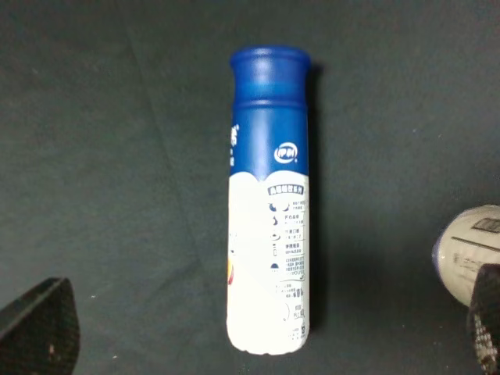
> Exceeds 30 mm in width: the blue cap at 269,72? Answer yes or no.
yes
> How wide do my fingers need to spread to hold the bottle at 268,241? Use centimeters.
roughly 4.8 cm
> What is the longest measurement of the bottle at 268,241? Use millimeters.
roughly 176 mm
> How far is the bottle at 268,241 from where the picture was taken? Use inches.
roughly 10.7 in
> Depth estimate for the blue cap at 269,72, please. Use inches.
roughly 10.7 in
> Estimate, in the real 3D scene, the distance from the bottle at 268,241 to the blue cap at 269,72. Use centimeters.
roughly 9.7 cm
